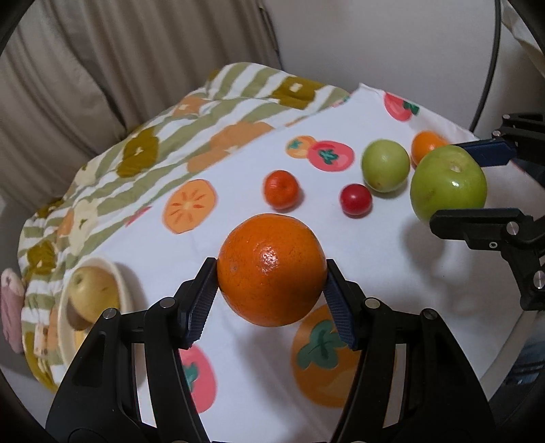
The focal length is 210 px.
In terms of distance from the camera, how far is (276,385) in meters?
0.124

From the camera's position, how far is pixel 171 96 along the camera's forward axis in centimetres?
101.1

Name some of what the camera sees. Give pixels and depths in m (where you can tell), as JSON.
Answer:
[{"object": "cream bowl", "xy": [121, 283], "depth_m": 0.177}, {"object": "orange", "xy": [270, 269], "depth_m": 0.088}, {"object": "yellowish apple", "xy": [93, 293]}]

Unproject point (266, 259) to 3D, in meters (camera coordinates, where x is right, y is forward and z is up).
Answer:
(-0.001, 0.090, -0.022)

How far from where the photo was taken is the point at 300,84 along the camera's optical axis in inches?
27.25

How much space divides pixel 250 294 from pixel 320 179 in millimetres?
178

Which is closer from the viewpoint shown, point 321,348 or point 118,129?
point 321,348

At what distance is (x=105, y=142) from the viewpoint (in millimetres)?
854

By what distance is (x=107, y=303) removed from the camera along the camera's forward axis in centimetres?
16.1

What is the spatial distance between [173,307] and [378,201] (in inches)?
8.10

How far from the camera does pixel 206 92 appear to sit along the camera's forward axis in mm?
962

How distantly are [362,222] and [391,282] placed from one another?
66 millimetres

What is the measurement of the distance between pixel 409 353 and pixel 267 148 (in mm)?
282

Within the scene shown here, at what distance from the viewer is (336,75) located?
839mm

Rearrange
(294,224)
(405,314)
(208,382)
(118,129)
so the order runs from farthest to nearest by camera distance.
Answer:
(118,129) > (208,382) > (294,224) > (405,314)

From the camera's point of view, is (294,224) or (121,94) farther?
(121,94)

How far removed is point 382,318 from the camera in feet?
0.200

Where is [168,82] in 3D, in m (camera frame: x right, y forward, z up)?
(-0.588, 0.941, 0.726)
